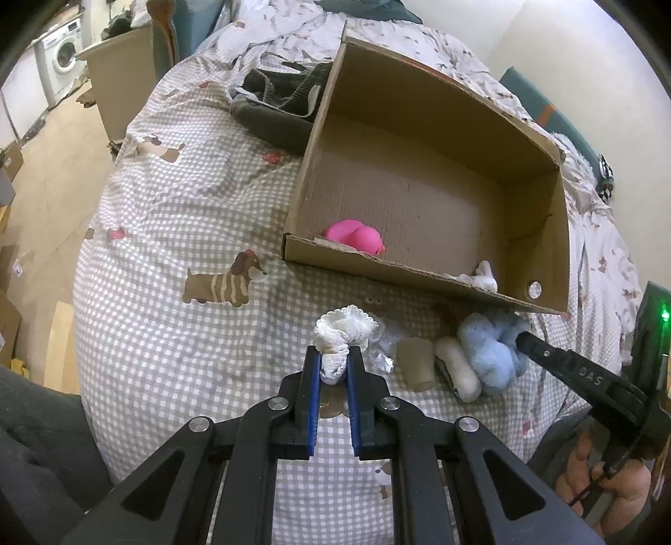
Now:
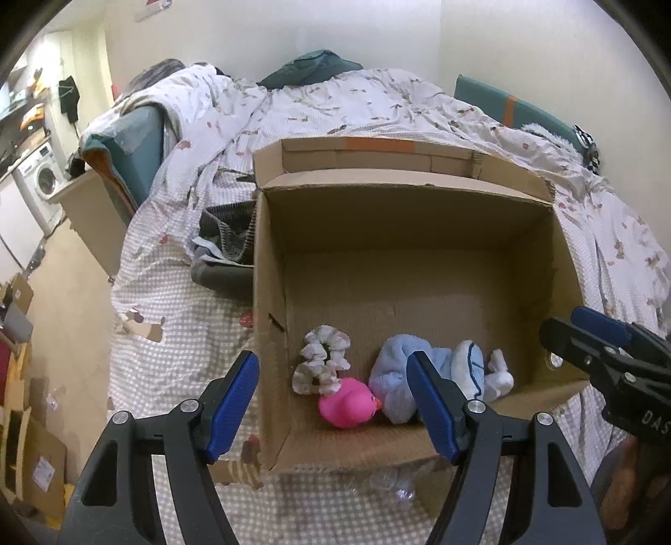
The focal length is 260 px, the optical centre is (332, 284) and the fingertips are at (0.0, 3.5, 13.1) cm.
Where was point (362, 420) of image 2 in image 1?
[368, 250]
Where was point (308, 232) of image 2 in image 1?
[361, 97]
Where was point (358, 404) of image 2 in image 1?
[367, 238]
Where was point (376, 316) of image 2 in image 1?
[393, 184]
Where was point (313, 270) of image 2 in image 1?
[350, 132]
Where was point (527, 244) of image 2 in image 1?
[530, 189]
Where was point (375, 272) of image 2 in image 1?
[401, 153]
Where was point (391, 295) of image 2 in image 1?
[410, 176]
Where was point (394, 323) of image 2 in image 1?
[406, 195]
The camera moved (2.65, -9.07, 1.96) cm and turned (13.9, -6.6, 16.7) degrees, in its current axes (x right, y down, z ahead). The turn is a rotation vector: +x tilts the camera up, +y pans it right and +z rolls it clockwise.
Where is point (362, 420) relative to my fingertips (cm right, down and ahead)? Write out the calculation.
In image 1: (368, 250)
Lens distortion: too large to triangulate
Depth by eye ≈ 18.2 cm
Right of the camera ≈ 2.4 cm
Down from the camera ≈ 10.6 cm
Offset = (right, down, depth) − fingertips = (2.4, 10.6, 18.2) − (0.0, 3.5, 13.1) = (2.4, 7.1, 5.1) cm
Would closing now pinch that exact spot? no
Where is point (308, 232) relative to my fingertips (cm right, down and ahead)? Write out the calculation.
In image 1: (361, 97)
Lens distortion: too large to triangulate
Depth by eye ≈ 22.5 cm
Right of the camera = (x − centre x) × depth ÷ focal length = (308 − 332) × 22.5 ÷ 260 = -2.1 cm
Down from the camera = (y − centre y) × depth ÷ focal length = (232 − 284) × 22.5 ÷ 260 = -4.5 cm
Offset = (right, down, depth) − fingertips = (-2.1, -4.5, 22.5) − (0.0, 3.5, 13.1) = (-2.1, -8.0, 9.4) cm
Would closing now pinch that exact spot? no
